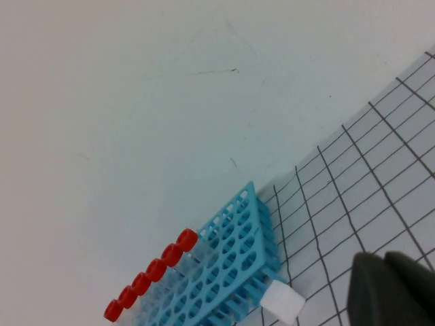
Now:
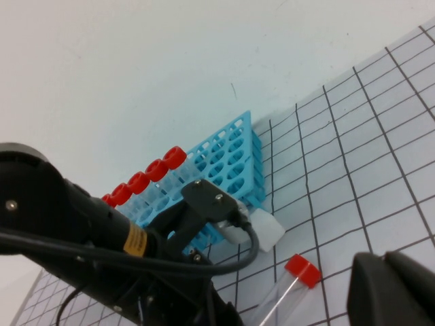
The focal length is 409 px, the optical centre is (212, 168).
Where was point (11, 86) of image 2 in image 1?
[27, 195]
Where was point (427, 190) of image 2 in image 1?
[431, 240]
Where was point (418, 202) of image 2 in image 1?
[425, 254]
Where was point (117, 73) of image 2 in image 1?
[123, 167]
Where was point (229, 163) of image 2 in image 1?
[240, 236]
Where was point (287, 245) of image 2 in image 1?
[309, 315]
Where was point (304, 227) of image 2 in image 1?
[323, 293]
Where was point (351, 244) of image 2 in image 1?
hidden
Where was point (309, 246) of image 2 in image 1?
[330, 314]
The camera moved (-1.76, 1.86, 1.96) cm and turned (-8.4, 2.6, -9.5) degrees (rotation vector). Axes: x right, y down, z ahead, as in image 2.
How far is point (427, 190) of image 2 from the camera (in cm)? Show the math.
Same point in image 1: (431, 240)
Lens distortion: small
Corrected for the turn = (431, 240) rotated by (8.4, -2.6, 9.5) degrees = (394, 211)
Shift in x = 394 - 427 = -33 px
Pixels from centre = 394 - 212 = 182 px
Depth = (focal length * move right - pixels from centre * move ahead) / shift = (409 * (-1.76) - 182 * 1.96) / (-33) = (-719.84 - 356.72) / (-33) = -1076.56 / (-33) = 32.6 cm
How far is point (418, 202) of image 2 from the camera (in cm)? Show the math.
Same point in image 1: (425, 254)
Lens distortion: small
Corrected for the turn = (425, 254) rotated by (8.4, -2.6, 9.5) degrees = (386, 223)
Shift in x = 386 - 418 = -32 px
Pixels from centre = 386 - 212 = 174 px
Depth = (focal length * move right - pixels from centre * move ahead) / shift = (409 * (-1.76) - 174 * 1.96) / (-32) = (-719.84 - 341.04) / (-32) = -1060.88 / (-32) = 33.2 cm
